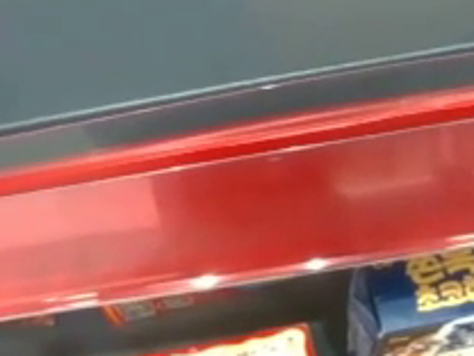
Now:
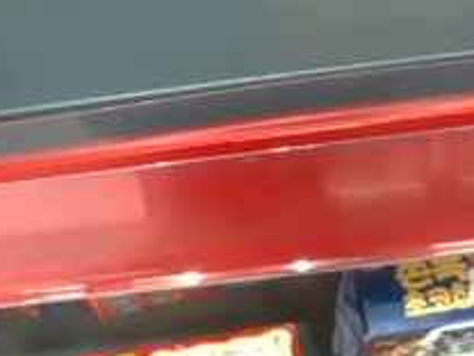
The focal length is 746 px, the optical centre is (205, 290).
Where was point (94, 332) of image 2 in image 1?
[109, 339]
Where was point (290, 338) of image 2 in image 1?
[304, 338]
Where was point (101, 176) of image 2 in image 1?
[97, 186]
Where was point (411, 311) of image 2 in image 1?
[423, 306]
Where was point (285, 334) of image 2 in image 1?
[299, 333]
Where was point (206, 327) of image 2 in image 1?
[220, 330]
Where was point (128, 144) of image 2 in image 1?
[130, 152]
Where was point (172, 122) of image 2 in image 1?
[164, 129]
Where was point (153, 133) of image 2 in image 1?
[147, 141]
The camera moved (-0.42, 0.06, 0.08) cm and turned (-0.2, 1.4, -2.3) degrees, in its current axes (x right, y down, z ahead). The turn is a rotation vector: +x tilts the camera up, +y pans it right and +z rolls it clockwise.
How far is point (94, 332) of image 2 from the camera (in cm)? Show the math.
Match in image 1: (109, 339)
Lens distortion: small
With the camera's turn undone = (109, 339) rotated by (0.2, -1.4, 2.3) degrees = (89, 332)
Disparity in x = 89 − 94 = -5 px, too small to triangulate
Depth by eye ≈ 54.1 cm
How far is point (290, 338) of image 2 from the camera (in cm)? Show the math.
Match in image 1: (304, 338)
Lens distortion: small
With the camera's turn undone = (304, 338) rotated by (0.2, -1.4, 2.3) degrees = (284, 339)
Disparity in x = 284 − 290 = -6 px, too small to triangulate
Depth by eye ≈ 45.5 cm
